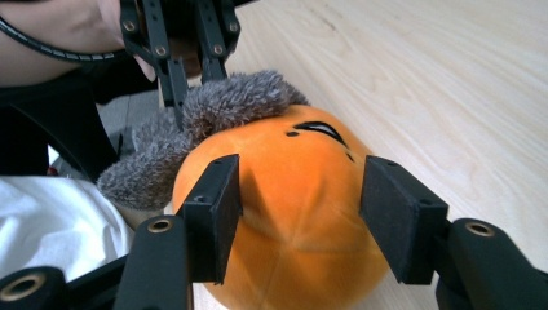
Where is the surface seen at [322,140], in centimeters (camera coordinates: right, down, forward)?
(2.0, -0.6, 11.5)

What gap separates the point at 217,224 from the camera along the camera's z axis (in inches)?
2.76

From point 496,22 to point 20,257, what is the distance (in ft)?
1.860

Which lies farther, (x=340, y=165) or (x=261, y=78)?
(x=261, y=78)

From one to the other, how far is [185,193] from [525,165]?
0.244 metres

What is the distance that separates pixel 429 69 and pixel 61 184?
0.452m

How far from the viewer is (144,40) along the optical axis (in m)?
0.177

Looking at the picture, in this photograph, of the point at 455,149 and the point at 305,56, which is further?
the point at 305,56

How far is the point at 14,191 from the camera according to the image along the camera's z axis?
30.7 centimetres

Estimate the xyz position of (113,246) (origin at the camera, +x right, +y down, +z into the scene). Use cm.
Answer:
(-17.2, 9.8, 29.9)

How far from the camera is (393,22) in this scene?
377 millimetres

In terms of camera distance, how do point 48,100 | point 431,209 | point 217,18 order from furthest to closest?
1. point 48,100
2. point 217,18
3. point 431,209

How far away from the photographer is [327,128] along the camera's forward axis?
14.0cm

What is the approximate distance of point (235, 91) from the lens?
145 millimetres

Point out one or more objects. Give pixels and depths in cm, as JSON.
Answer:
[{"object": "orange plush", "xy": [291, 213], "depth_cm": 9.6}]

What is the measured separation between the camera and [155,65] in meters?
0.166

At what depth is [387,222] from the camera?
0.082 m

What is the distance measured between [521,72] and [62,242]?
0.497 metres
